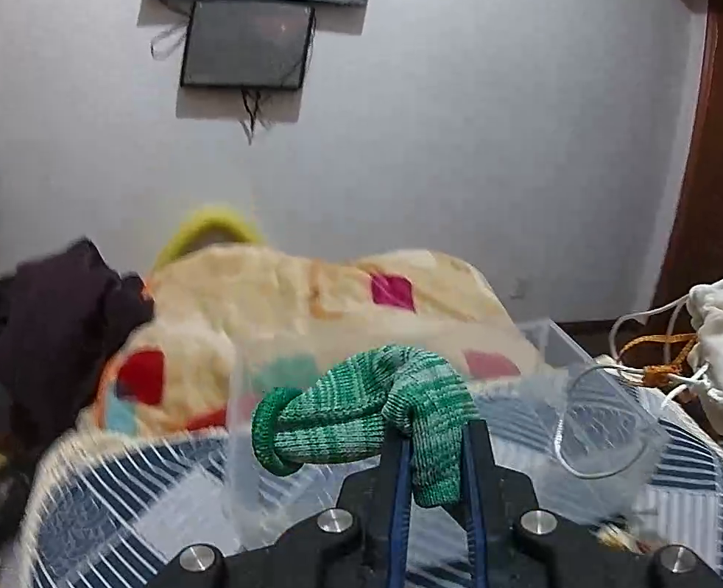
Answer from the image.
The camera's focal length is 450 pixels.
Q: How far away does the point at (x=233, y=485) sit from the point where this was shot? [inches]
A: Around 8.0 in.
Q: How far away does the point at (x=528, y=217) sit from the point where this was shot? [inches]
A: Around 71.9 in.
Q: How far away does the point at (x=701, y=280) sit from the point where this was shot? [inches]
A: Around 70.1 in.
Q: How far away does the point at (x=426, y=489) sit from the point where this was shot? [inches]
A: Around 4.1 in.
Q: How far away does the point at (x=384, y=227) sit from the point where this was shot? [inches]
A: Around 66.1 in.
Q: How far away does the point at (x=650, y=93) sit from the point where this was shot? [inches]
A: Around 68.3 in.
